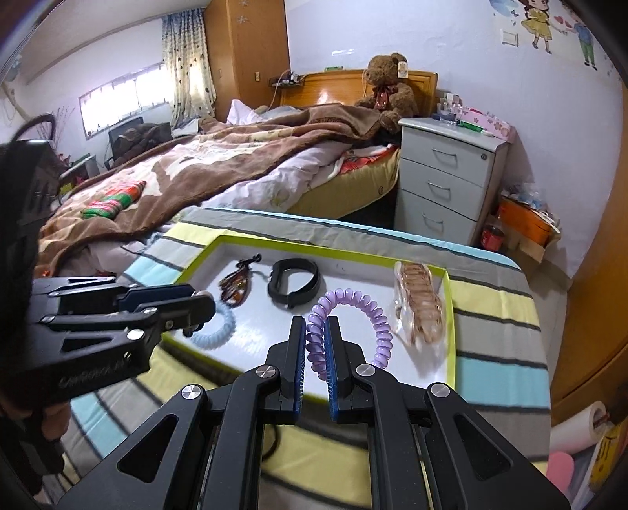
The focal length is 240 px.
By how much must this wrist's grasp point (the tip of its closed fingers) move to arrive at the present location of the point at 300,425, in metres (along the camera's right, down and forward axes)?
(-0.010, 0.087, 0.025)

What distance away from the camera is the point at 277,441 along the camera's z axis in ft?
0.474

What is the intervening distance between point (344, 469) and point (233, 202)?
58.4 cm

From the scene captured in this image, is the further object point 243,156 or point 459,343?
point 243,156

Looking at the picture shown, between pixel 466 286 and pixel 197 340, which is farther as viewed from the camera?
pixel 466 286

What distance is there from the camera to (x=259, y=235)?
34.2 cm

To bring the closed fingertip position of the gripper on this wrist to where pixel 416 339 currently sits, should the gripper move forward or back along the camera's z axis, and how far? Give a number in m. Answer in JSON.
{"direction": "forward", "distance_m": 0.042}

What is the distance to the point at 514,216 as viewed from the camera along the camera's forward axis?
0.748 m

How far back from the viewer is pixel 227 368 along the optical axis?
171mm

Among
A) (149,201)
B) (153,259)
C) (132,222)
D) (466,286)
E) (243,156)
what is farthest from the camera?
(243,156)

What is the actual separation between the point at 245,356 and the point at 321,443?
101 mm

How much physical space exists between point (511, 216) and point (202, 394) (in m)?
1.153

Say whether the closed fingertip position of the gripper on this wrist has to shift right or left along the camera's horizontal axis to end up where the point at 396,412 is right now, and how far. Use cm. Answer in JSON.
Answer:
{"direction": "right", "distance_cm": 2.2}

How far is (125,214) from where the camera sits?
23.52 inches

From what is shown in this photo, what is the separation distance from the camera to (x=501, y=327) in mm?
194

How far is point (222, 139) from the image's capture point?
1.276 m

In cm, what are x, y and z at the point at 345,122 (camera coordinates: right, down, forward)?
(14.6, -61.5, 92.0)

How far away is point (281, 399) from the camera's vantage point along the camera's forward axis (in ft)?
0.225

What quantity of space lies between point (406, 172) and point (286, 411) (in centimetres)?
100.9

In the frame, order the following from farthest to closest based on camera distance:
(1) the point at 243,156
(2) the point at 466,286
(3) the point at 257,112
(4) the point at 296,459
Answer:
(3) the point at 257,112
(1) the point at 243,156
(2) the point at 466,286
(4) the point at 296,459

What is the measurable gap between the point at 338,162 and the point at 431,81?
2.469 feet

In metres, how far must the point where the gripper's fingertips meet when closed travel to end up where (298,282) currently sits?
0.138

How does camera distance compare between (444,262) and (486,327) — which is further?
(444,262)

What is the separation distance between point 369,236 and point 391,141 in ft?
2.740

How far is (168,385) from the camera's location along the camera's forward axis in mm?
177

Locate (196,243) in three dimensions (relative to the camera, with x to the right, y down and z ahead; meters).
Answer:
(-0.178, -0.031, 0.344)

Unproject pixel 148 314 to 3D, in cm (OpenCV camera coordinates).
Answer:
(-8.4, 2.6, 10.2)
